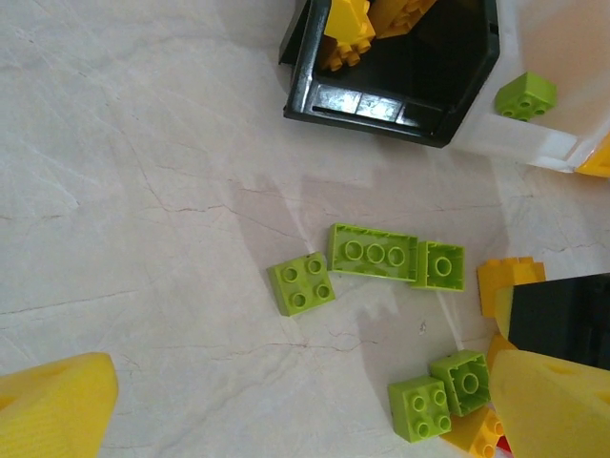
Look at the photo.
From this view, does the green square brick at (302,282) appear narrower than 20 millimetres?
no
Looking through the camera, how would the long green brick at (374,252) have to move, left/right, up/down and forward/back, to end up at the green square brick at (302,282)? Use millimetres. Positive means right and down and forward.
-49, 17, -29
